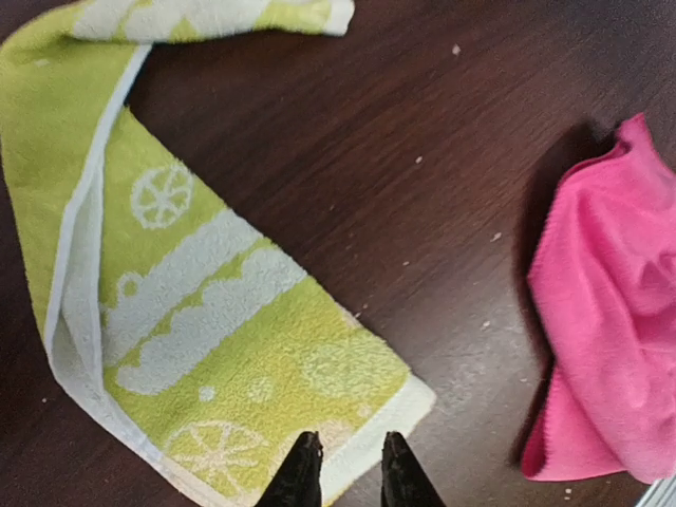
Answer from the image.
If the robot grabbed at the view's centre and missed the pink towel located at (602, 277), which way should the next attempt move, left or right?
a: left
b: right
b: right
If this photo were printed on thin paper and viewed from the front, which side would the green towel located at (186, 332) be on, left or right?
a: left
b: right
a: left
